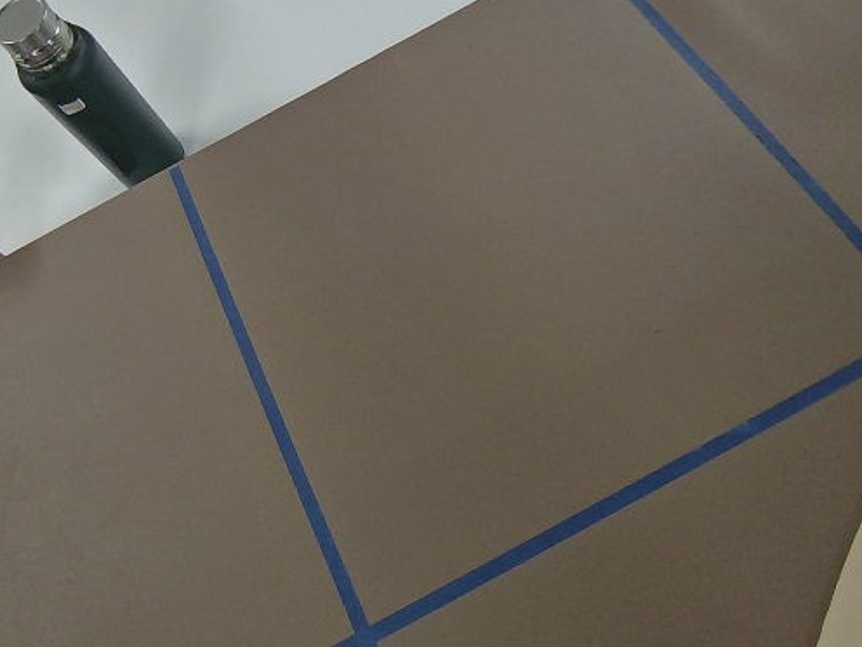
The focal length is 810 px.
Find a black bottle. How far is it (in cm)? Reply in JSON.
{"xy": [63, 66], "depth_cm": 65.0}
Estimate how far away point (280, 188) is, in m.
0.652
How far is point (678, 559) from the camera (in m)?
0.476
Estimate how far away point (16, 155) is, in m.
0.871
